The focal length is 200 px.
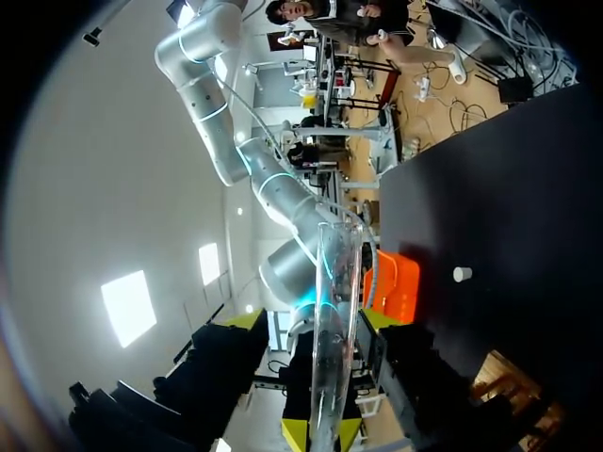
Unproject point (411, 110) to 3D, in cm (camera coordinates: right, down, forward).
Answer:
(93.3, -117.4, 143.4)

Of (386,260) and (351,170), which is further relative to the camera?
(351,170)

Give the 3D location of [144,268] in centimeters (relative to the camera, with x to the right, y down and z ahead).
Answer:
(-168.9, 33.5, 148.2)

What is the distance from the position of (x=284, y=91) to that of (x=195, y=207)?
434.3 centimetres

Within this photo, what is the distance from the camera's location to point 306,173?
16.537 ft

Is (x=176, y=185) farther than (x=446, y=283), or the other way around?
(x=176, y=185)

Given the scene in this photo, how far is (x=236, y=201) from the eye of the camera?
4078 millimetres

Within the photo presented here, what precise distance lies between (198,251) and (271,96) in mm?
4768

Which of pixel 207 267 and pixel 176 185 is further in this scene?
pixel 207 267

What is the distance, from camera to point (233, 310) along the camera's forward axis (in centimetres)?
368.9

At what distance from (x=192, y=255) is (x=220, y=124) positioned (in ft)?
8.432

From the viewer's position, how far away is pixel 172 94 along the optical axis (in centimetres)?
159.6

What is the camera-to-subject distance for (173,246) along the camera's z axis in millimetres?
2036

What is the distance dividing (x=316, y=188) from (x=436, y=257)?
180.28 inches

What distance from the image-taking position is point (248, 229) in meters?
4.902

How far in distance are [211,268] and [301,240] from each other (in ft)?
10.298

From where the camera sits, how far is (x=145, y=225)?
1.535 meters

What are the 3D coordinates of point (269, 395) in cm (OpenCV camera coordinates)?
(-107.1, 412.4, 384.6)

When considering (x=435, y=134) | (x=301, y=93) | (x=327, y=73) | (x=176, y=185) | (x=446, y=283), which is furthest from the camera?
(x=301, y=93)

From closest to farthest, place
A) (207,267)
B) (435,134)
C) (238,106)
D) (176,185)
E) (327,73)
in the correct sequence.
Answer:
(435,134)
(327,73)
(176,185)
(207,267)
(238,106)

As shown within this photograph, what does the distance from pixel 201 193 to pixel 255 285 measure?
320.5 centimetres

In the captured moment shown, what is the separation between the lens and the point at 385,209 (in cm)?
58.7

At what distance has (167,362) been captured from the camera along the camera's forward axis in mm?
1469
